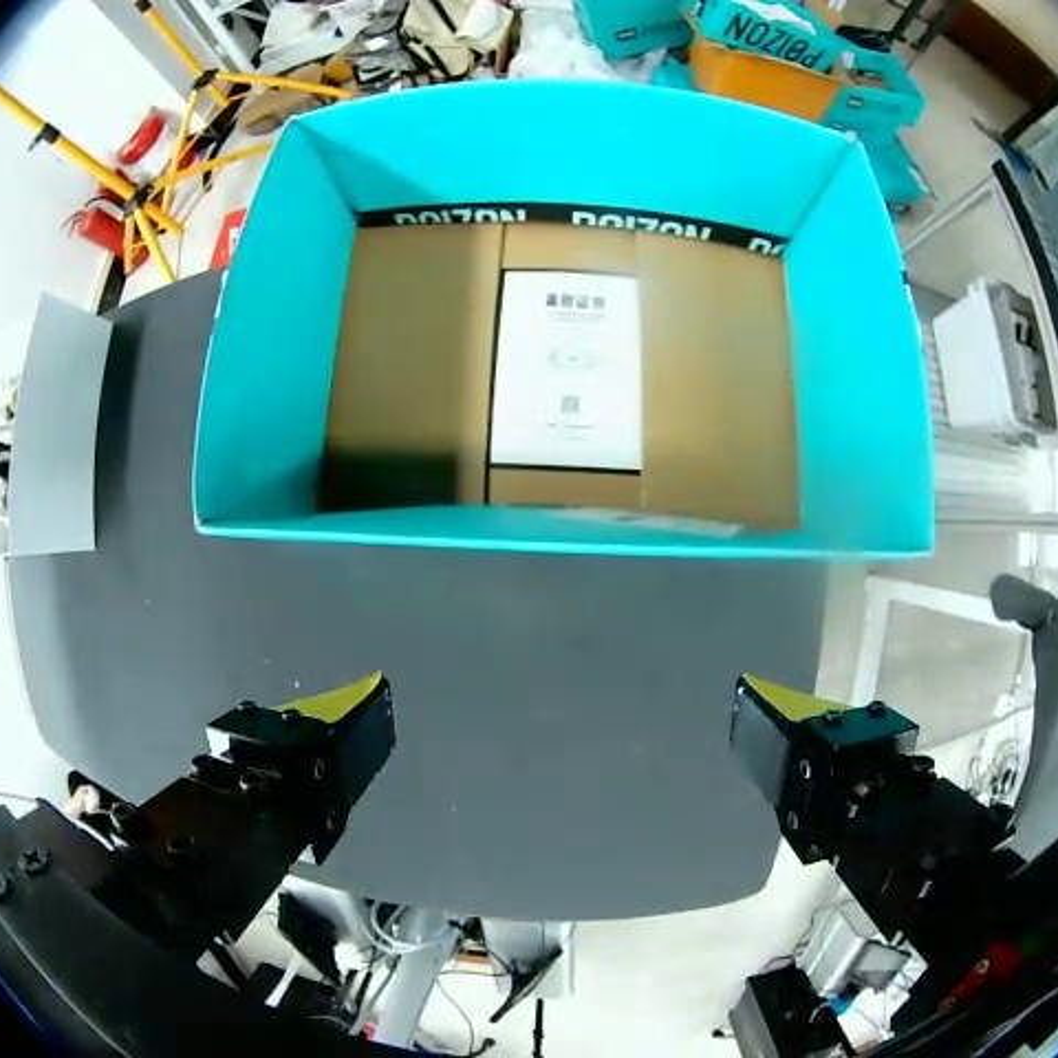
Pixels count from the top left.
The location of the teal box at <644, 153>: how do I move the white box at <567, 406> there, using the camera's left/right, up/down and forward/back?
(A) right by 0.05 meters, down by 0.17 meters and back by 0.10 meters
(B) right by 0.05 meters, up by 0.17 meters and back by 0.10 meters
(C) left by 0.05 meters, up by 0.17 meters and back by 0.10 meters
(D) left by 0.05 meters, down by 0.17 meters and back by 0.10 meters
(B) right by 0.05 meters, up by 0.17 meters and back by 0.10 meters
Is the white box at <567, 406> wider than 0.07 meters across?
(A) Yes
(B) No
(A) Yes
